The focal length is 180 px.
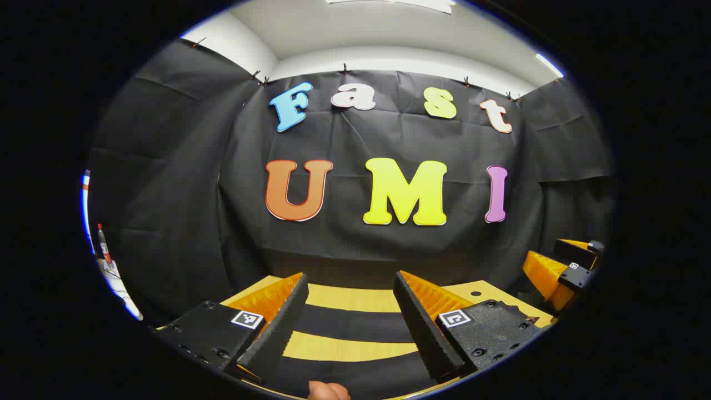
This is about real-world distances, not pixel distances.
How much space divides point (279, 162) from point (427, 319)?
32.23 inches

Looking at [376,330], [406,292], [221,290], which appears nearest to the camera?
[406,292]

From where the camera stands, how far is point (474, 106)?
2.296ft

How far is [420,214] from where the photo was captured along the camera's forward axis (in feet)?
2.232

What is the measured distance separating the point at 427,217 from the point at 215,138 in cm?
114.7

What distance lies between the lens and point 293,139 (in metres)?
0.758

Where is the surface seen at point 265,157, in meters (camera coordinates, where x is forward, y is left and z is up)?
(0.762, 0.429, 0.257)

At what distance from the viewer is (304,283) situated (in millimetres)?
132

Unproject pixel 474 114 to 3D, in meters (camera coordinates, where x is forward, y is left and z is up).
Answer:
(0.695, -0.669, 0.566)

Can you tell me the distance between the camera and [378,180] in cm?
69.1

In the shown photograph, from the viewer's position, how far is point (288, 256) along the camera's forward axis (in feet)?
2.259

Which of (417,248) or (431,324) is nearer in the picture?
(431,324)

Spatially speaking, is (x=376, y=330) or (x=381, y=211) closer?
(x=376, y=330)

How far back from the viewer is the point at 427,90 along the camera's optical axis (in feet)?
2.366

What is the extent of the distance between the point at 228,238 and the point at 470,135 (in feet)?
4.414

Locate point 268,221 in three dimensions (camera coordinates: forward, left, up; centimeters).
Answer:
(70.8, 37.2, -8.8)

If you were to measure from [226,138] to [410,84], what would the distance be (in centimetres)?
107.8

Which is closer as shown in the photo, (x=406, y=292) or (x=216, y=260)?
(x=406, y=292)

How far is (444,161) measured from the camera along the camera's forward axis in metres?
0.693

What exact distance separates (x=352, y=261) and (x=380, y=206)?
0.895ft

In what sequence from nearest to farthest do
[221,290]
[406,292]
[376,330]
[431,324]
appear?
[431,324], [406,292], [376,330], [221,290]

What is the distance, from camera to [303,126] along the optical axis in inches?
30.05
